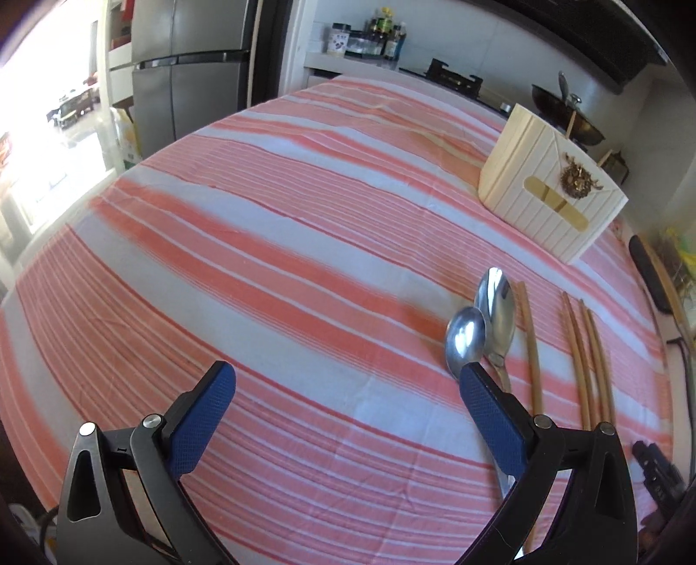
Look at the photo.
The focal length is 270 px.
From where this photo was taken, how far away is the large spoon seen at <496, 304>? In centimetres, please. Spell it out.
Fifteen centimetres

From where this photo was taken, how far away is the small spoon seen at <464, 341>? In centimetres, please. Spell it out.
Thirteen centimetres

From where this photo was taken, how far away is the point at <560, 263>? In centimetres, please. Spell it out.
Twenty-four centimetres

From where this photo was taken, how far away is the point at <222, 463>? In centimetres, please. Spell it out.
Nine centimetres

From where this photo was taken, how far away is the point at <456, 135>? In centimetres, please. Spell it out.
Forty centimetres

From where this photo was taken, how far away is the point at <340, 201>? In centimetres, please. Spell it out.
Twenty-one centimetres

